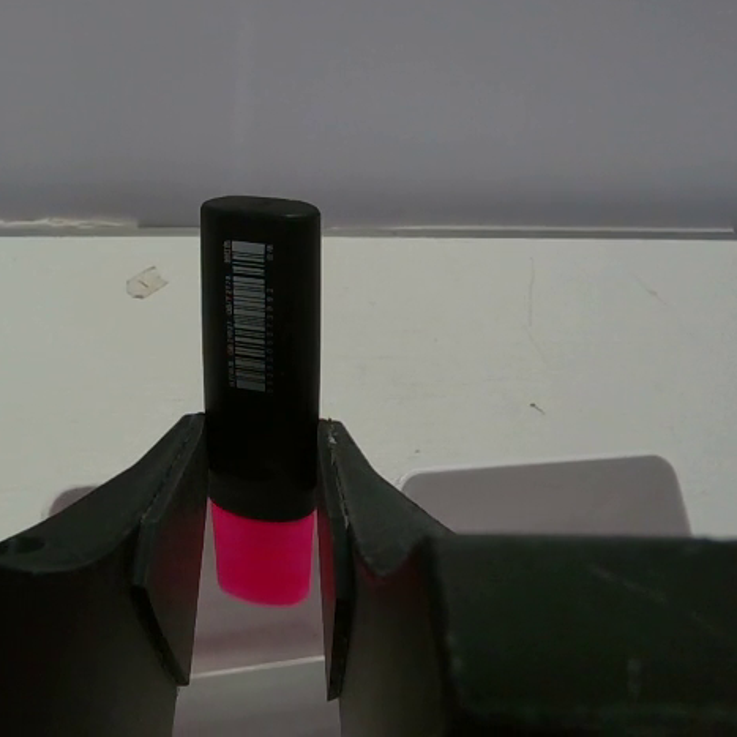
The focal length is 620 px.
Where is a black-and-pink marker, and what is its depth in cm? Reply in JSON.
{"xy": [261, 243], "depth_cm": 11.6}
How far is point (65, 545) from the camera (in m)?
0.074
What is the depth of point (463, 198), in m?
0.517
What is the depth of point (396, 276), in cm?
45.4
